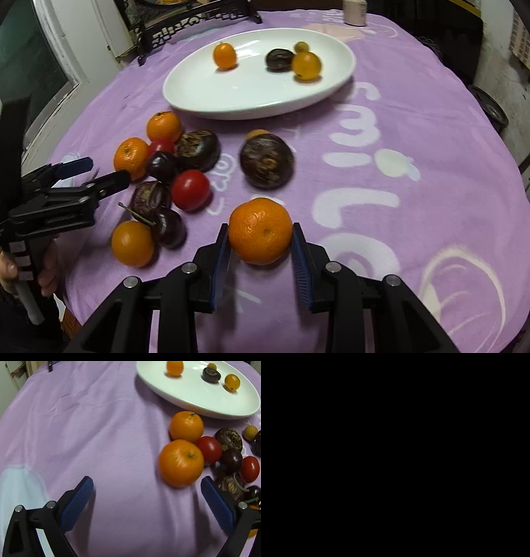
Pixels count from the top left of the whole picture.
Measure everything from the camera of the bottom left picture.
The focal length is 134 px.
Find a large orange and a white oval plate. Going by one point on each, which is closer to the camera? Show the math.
Large orange: pixel (181, 463), depth ≈ 11.0 cm
White oval plate: pixel (244, 407), depth ≈ 19.5 cm
Depths: 11.0 < 19.5
Closer to the camera: large orange
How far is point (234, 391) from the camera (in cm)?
23.0
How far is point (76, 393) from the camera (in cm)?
21.2
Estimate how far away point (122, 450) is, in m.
0.148
